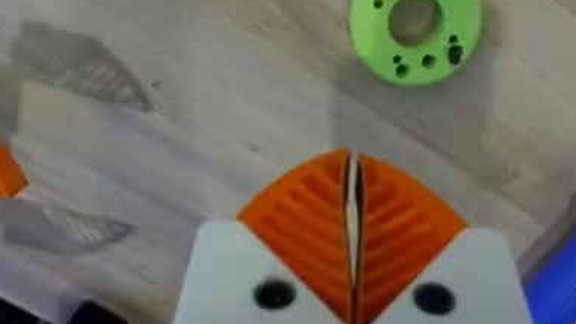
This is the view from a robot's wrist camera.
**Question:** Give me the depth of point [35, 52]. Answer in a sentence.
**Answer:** From the lens, point [35, 52] is about 42.4 centimetres away.

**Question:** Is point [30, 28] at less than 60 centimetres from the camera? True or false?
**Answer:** true

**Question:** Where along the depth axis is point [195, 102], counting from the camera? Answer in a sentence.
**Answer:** The distance between the lens and point [195, 102] is 42.5 centimetres.

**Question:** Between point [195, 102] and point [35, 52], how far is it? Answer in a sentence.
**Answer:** A straight line from point [35, 52] to point [195, 102] would be 12.1 centimetres long.

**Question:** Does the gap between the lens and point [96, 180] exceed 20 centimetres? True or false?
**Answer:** true

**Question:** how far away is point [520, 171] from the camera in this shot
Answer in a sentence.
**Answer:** Point [520, 171] lies at roughly 41.8 centimetres from the camera.

